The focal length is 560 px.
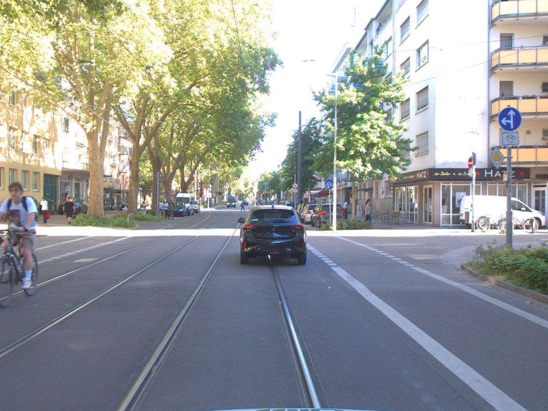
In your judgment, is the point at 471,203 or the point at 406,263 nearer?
the point at 406,263

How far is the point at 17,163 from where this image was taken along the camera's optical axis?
4899 centimetres

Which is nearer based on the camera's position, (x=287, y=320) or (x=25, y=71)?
(x=287, y=320)

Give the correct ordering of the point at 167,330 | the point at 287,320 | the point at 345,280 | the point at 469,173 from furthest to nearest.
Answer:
the point at 469,173, the point at 345,280, the point at 287,320, the point at 167,330

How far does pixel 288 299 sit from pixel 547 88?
3136cm

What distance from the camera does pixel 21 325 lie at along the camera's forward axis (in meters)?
7.00

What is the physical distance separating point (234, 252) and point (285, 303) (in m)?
8.97

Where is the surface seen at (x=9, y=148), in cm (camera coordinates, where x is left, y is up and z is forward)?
(2261, 459, 4728)

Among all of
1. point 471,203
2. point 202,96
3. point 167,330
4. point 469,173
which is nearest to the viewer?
point 167,330

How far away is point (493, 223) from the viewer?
96.0ft

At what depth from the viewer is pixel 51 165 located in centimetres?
5744

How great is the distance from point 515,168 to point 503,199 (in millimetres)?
2839

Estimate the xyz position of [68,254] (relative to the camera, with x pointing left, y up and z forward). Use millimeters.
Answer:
(6319, -1437, 17058)

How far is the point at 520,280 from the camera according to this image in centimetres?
1090

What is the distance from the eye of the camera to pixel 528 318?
26.3 ft

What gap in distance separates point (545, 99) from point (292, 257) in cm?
2505

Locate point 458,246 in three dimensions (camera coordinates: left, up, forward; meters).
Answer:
(-6.60, -1.39, 19.92)

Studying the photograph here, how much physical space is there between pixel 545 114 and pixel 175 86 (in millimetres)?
22286

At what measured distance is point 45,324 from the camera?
7.06 m

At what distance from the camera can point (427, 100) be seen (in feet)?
117

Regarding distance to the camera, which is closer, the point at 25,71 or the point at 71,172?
the point at 25,71

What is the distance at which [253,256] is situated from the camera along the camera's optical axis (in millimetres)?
13653

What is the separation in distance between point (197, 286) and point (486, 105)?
93.0 feet
